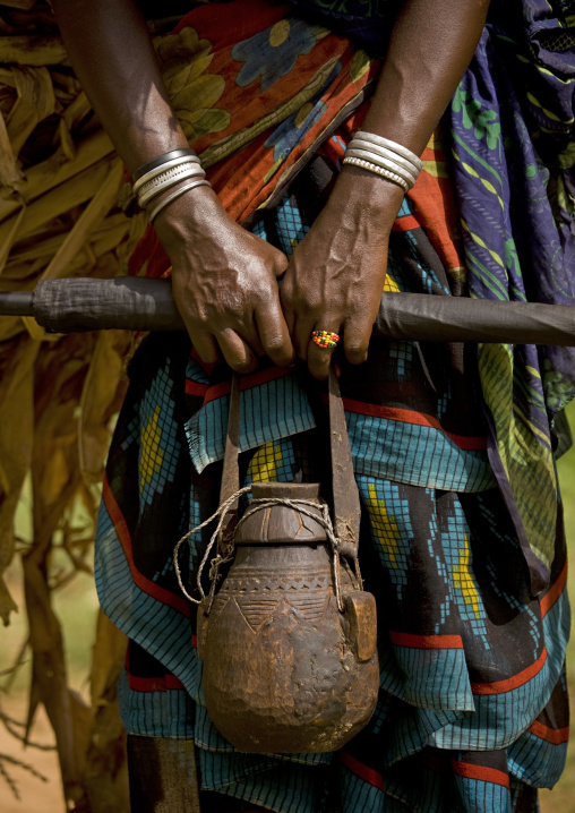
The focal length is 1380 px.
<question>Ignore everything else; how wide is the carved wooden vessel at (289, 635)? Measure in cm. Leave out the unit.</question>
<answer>13.6</answer>
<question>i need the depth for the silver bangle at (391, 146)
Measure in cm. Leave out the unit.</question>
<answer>111.0</answer>
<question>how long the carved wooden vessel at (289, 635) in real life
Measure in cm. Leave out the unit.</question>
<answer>20.6</answer>
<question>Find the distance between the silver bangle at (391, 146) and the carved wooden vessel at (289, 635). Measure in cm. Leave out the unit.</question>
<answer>39.6</answer>
